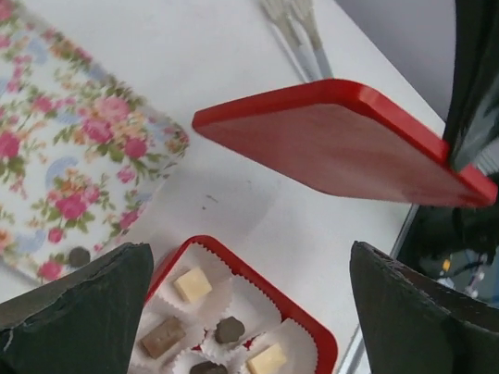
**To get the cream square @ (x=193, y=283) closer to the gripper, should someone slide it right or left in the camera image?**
right

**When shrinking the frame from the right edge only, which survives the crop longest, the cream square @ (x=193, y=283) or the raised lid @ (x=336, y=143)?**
the cream square

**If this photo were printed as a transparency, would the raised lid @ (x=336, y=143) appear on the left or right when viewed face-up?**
right

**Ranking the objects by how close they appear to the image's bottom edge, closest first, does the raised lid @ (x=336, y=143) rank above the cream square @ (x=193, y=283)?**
no

